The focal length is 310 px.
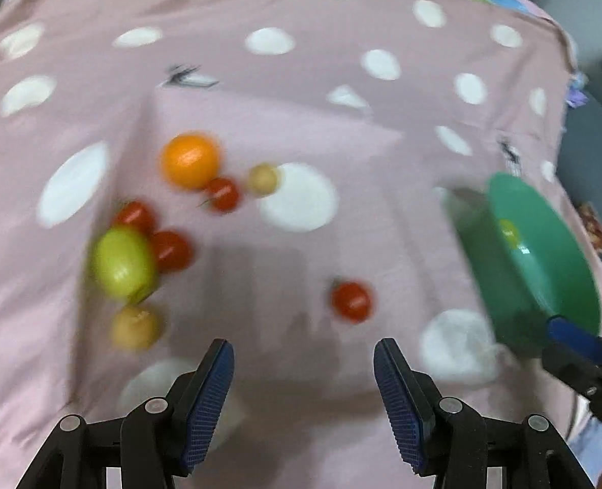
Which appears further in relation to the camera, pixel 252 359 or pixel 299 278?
pixel 299 278

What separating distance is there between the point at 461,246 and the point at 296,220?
158mm

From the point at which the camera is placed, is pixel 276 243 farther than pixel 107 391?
Yes

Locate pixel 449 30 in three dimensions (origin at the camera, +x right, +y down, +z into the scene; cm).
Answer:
(30.2, -45.1, 48.2)

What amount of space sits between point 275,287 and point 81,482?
0.177m

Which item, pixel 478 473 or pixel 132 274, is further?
pixel 132 274

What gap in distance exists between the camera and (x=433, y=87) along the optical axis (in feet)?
1.649

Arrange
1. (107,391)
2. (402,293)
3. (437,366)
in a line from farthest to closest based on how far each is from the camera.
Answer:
(402,293) → (437,366) → (107,391)

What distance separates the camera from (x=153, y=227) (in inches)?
7.40

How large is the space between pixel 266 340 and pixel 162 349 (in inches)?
2.58

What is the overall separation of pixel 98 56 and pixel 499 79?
0.717m

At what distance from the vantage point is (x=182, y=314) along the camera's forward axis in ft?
0.591

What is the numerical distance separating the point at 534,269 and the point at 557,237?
0.054 meters

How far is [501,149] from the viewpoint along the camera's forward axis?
51.2 centimetres

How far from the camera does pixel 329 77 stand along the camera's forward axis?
16.14 inches

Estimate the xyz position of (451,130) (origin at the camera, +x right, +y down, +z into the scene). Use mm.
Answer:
(258, -200, 470)

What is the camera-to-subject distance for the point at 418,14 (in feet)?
1.538

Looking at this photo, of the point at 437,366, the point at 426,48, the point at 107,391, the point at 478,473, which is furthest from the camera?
the point at 426,48

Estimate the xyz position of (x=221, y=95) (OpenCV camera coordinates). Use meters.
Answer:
(-0.075, -0.142, 0.267)

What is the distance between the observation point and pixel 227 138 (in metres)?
0.268

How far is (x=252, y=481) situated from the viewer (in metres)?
0.116

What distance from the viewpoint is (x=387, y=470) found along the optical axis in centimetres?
14.4

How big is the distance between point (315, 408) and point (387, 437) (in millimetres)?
46
